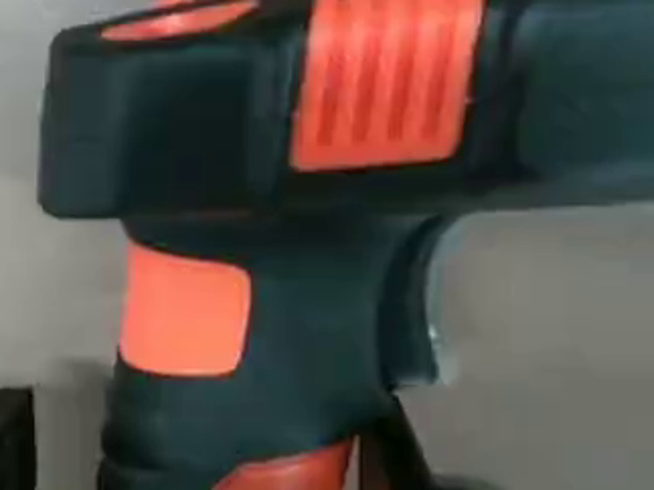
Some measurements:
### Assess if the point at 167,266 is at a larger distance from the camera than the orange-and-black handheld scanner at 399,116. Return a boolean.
True

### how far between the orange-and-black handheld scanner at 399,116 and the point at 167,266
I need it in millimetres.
That's roughly 44 mm.

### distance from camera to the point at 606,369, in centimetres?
17.8 cm or so.

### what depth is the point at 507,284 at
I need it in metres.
Roughly 0.172 m from the viewpoint.

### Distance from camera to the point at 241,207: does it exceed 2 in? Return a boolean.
True

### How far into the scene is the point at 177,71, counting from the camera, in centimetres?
9.4 cm from the camera.

